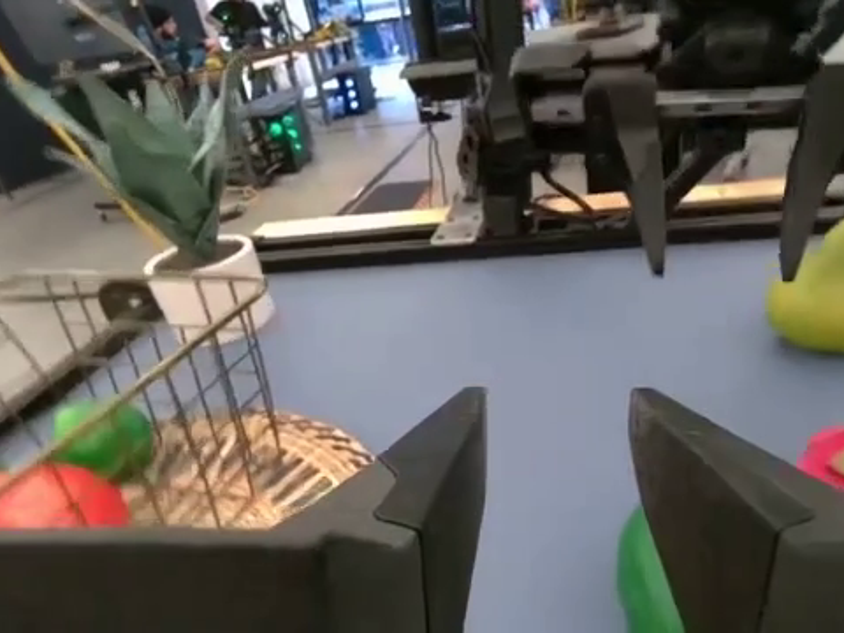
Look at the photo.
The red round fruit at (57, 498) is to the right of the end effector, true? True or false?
False

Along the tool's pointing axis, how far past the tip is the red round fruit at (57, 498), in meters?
0.124 meters from the fingertips.

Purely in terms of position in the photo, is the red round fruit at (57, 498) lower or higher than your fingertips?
The red round fruit at (57, 498) is lower in the photo.

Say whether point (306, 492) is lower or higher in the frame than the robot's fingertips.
In the frame, point (306, 492) appears lower than the robot's fingertips.

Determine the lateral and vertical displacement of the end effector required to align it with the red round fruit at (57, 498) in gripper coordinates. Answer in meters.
Go 0.222 meters left and 0.113 meters down.

